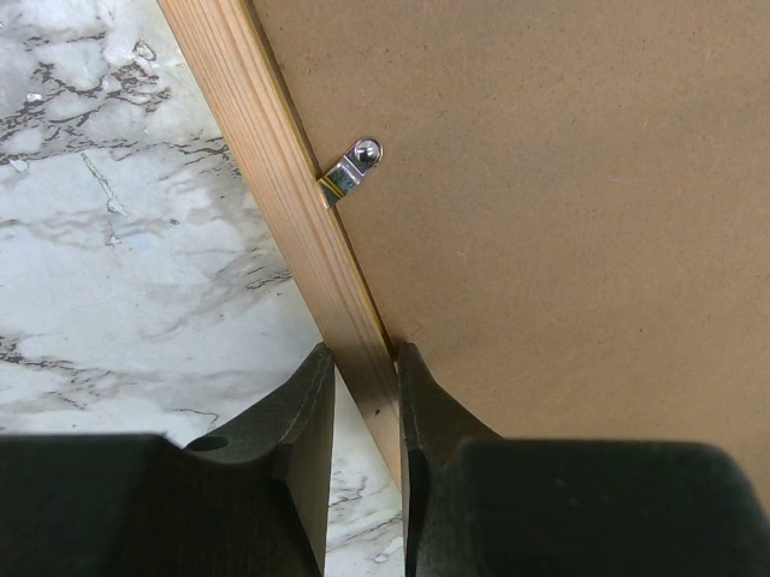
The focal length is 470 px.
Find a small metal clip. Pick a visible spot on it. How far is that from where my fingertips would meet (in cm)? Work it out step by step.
Where the fingertips would meet: at (367, 354), depth ≈ 14.9 cm
Small metal clip: at (362, 156), depth ≈ 12.3 cm
Ahead = object depth − fingertip depth = 12.3 − 14.9 = -2.6 cm
Right of the fingertips ≈ 0.0 cm
Down from the fingertips ≈ -5.5 cm
Total distance = √(ahead² + right² + down²) = √((-2.6)² + 0.0² + (-5.5)²) = 6.1 cm
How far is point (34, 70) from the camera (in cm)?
10.9
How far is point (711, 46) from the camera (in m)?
0.12
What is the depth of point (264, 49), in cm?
10.5
